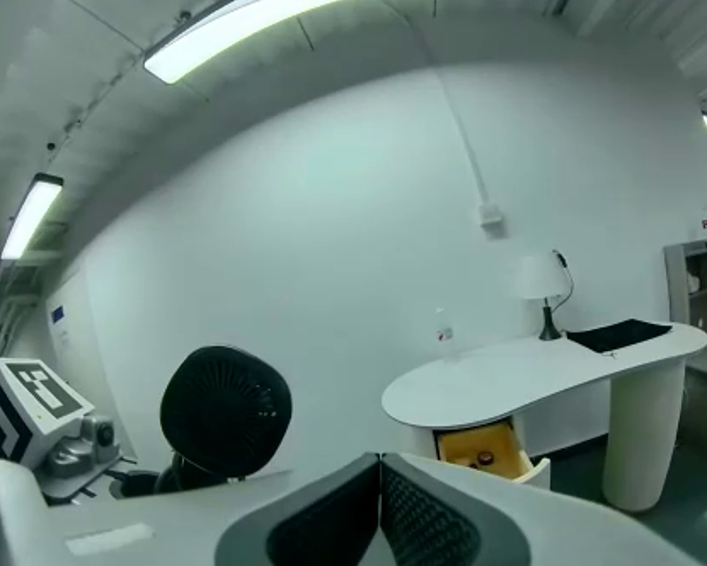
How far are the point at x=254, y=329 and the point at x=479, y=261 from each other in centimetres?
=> Roughly 112.4 centimetres in a straight line.
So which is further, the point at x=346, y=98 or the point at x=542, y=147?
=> The farther one is the point at x=346, y=98.
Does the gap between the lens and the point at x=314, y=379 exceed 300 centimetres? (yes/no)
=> no
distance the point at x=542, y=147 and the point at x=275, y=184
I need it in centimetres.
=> It's about 129.1 centimetres.
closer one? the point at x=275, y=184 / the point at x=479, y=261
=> Pretty sure it's the point at x=479, y=261.
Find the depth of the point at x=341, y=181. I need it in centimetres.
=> 119.5 centimetres or so.
